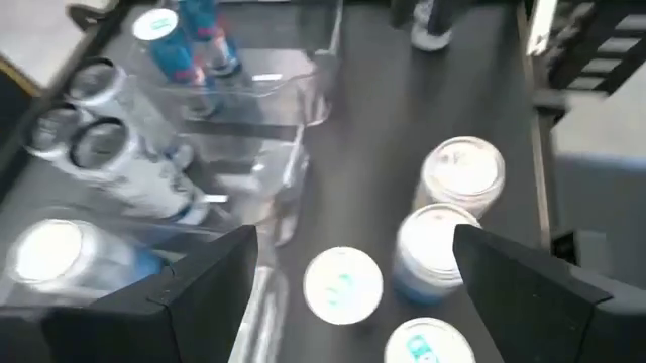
In this image, which is closer: the spot at (x=56, y=241) or the spot at (x=291, y=343)?
the spot at (x=56, y=241)
How far are the spot at (x=233, y=25) and the spot at (x=235, y=158) from each other?
284 millimeters
Need to know if the spot at (x=235, y=158) is further from the camera than the spot at (x=438, y=245). Return a boolean.
true
Give me the range from the camera to the spot at (x=204, y=337).
75 millimeters
Find which of the spot at (x=415, y=55) and the spot at (x=233, y=25) lies farther from the camera.
the spot at (x=233, y=25)
